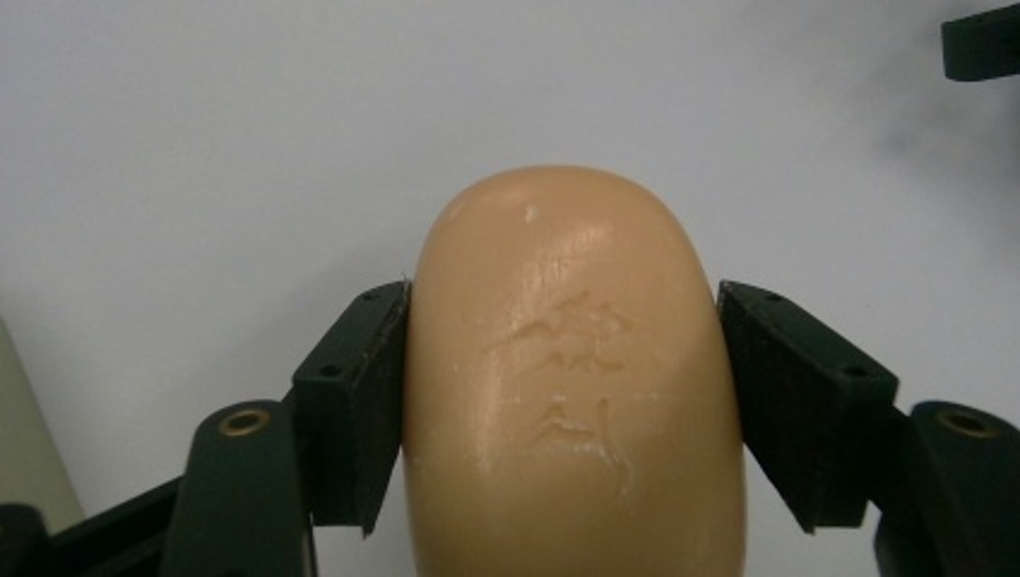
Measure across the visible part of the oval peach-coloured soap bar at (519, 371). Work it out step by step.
True span ~ 5.2 cm
Edge pixels: (407, 371), (727, 371)
Span in the image = 727 - 407 = 320 px
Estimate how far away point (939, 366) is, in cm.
17.5
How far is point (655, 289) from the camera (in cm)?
8.4
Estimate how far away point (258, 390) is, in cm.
16.3
